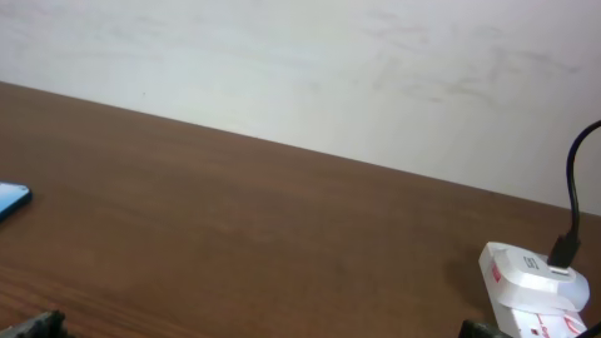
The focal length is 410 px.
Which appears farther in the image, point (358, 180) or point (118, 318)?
point (358, 180)

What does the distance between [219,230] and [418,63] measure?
0.35 meters

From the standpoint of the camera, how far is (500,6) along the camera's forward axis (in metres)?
0.52

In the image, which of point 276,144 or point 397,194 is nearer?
point 397,194

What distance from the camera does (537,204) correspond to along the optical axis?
1.992 feet

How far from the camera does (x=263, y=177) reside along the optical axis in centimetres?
53.3

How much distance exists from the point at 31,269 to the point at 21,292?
0.03m

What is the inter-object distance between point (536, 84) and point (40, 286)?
0.60 metres

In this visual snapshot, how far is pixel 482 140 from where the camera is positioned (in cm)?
59.1

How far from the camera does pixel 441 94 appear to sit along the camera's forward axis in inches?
22.58

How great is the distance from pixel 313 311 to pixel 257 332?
55 millimetres

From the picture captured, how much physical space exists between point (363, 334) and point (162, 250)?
7.54 inches

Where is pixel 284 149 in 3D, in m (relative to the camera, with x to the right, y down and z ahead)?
(-0.025, -0.029, 0.625)

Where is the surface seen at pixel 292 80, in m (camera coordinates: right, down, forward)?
(-0.013, -0.128, 0.598)

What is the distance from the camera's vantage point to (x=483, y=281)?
16.44 inches

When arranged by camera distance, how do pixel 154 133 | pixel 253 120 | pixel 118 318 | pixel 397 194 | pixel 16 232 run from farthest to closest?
pixel 253 120 → pixel 154 133 → pixel 397 194 → pixel 16 232 → pixel 118 318

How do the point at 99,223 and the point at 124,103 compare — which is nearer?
the point at 99,223

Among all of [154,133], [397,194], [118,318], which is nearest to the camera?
[118,318]

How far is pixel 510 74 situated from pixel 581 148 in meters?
0.14

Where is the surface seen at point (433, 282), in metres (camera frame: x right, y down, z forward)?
(0.128, 0.110, 0.400)

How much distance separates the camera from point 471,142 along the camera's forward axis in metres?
0.59

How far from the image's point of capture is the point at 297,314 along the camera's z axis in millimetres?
327

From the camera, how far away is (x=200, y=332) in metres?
0.29
